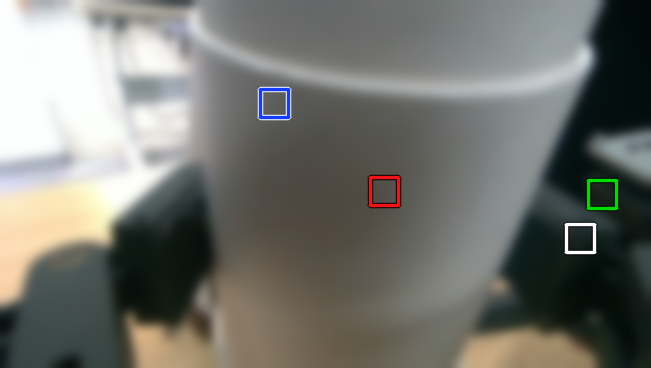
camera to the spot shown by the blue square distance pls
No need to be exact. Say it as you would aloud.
Five centimetres.

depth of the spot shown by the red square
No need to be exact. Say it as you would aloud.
Five centimetres.

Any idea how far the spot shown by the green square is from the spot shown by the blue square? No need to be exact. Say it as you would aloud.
Twenty-one centimetres.

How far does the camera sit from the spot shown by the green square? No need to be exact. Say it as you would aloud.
Eighteen centimetres.

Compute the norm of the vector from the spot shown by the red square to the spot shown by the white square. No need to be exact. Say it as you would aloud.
Five centimetres.

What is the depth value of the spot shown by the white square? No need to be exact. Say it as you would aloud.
Seven centimetres.

